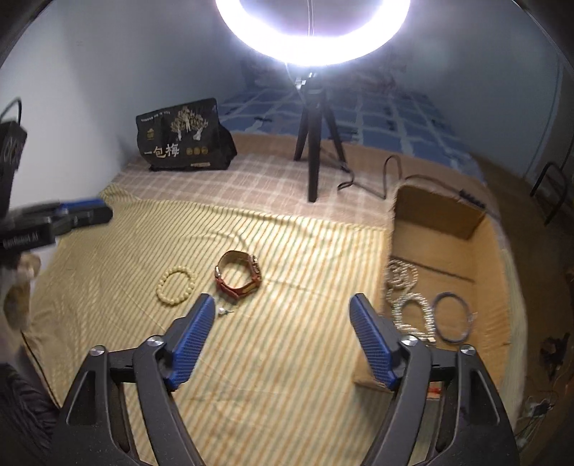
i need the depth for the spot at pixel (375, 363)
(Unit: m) The spot at pixel (375, 363) sits about 0.076 metres away.
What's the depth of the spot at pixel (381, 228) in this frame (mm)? 307 millimetres.
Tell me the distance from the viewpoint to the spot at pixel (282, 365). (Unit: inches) Looks like 8.1 inches.
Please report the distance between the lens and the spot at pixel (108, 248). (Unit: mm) Roughly 319 millimetres.
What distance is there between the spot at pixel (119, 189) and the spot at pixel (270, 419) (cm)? Estimated: 54.3 centimetres.
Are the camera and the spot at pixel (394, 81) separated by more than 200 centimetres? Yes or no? No
